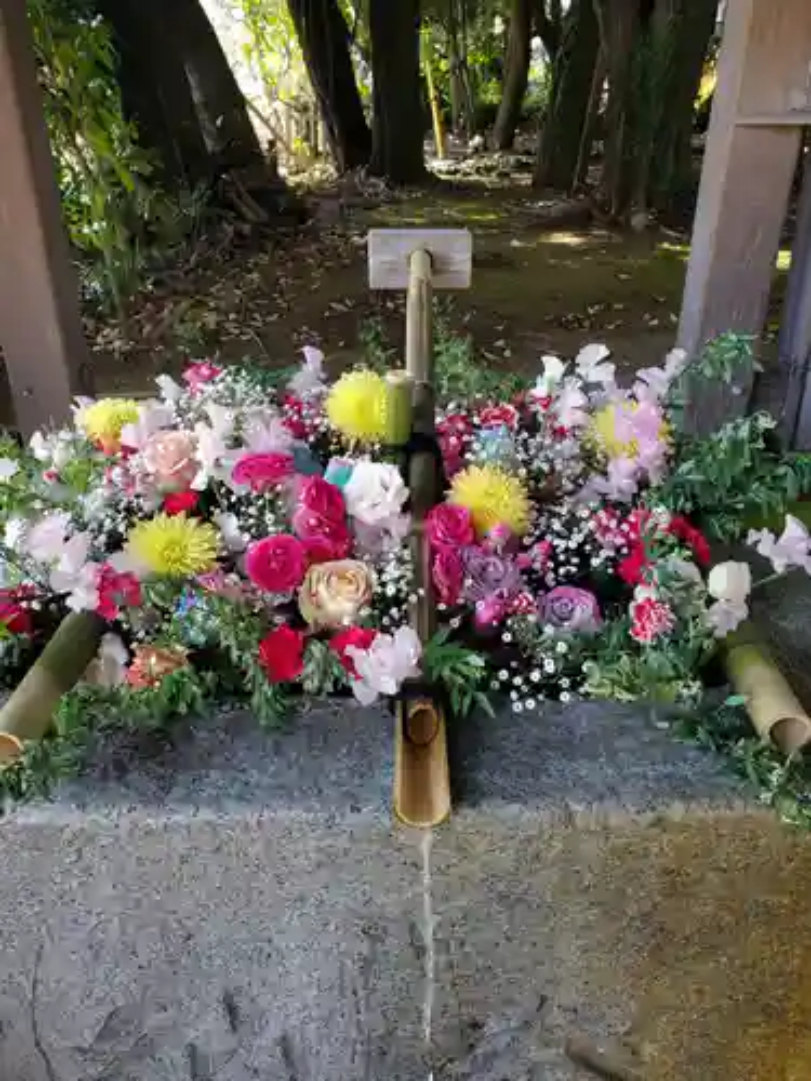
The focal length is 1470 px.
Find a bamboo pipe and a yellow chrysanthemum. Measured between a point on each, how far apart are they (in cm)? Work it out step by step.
Bamboo pipe: pixel (424, 494), depth ~ 156.3 cm
Yellow chrysanthemum: pixel (174, 545), depth ~ 150.4 cm
Difference in the image plane ~ 26.3 cm
Depth difference = 156.3 - 150.4 = 5.9 cm
Straight-line distance = sqrt(difference in the image plane**2 + depth difference**2) = sqrt(26.3**2 + 5.9**2) = 27.0 cm
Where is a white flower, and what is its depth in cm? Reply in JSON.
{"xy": [386, 664], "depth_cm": 144.1}
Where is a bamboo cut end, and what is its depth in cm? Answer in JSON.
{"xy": [420, 766], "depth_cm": 144.0}
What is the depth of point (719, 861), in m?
1.418
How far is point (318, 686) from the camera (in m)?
1.523
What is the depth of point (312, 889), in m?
1.437
